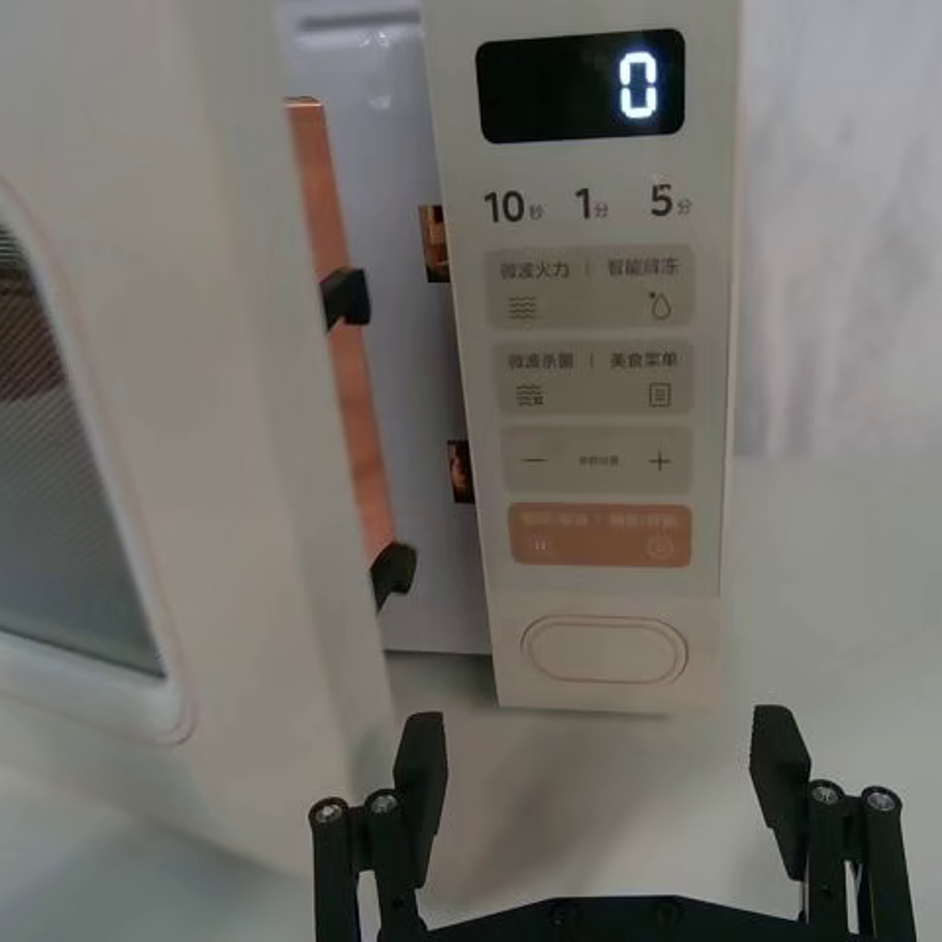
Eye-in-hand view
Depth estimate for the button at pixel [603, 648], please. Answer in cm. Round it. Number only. 27
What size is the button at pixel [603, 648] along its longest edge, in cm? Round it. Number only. 6
